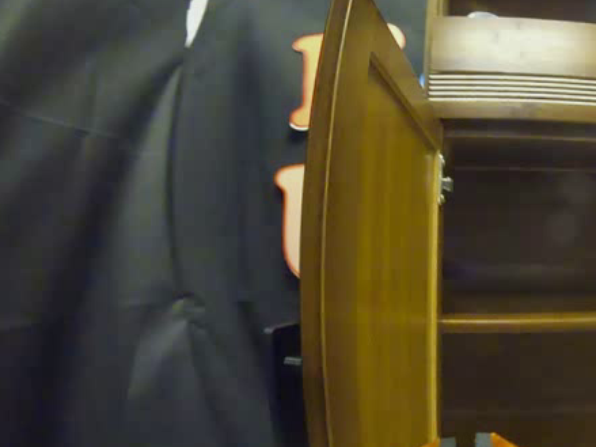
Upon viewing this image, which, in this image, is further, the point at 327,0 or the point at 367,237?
the point at 327,0

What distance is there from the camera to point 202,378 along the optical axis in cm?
99.0

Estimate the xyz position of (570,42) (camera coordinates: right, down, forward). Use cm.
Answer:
(28.6, -24.3, 38.0)

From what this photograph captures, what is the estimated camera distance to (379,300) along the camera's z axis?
232mm

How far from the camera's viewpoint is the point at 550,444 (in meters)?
0.519

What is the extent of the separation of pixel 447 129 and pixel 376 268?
0.270 m

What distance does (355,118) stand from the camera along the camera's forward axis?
19.3cm

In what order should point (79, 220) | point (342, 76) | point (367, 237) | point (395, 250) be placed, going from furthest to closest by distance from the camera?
point (79, 220) > point (395, 250) > point (367, 237) > point (342, 76)

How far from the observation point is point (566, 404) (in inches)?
25.48

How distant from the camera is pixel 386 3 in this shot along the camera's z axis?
3.375 ft

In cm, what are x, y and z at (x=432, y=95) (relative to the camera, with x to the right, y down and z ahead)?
(13.5, -15.7, 42.9)

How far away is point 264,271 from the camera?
1051 mm

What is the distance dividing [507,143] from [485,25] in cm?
16.6

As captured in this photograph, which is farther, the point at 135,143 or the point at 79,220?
the point at 135,143

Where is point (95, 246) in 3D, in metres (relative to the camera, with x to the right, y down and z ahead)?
(-0.431, 0.045, 0.837)

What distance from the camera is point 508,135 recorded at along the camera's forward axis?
0.411m

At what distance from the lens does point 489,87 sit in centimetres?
40.9

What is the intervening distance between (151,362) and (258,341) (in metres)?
0.289

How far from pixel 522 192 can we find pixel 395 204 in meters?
0.541

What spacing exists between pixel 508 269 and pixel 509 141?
0.350 m

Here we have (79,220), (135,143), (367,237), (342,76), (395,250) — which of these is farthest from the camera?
(135,143)

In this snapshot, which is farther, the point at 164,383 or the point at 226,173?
the point at 226,173

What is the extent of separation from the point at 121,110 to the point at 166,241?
35.6cm
